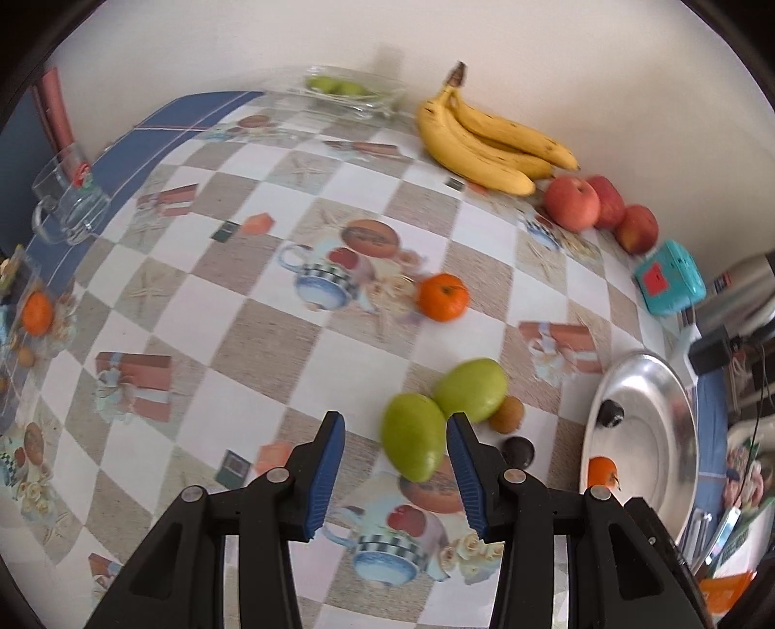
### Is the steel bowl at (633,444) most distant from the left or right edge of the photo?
left

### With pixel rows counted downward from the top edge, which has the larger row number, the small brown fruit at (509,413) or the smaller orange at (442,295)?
the small brown fruit

